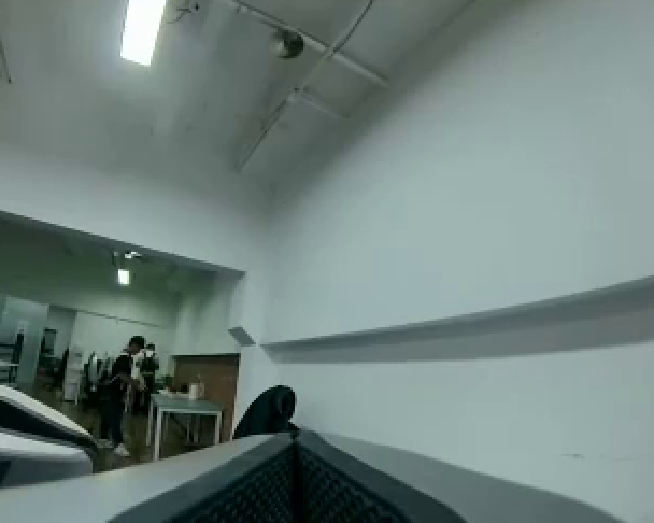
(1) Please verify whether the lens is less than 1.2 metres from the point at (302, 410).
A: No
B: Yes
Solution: A
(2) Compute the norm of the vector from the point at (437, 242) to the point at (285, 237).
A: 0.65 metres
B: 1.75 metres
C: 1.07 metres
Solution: B
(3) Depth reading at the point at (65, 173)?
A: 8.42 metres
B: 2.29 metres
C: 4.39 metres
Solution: B
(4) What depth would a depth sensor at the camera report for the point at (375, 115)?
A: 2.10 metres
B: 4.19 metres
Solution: A
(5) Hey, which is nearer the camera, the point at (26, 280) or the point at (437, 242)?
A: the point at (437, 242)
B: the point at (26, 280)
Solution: A
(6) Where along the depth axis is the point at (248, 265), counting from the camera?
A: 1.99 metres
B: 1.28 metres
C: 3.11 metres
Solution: C
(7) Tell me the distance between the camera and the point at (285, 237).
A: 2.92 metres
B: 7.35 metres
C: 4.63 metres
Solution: A
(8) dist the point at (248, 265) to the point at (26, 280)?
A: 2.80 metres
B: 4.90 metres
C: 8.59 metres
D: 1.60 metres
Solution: B
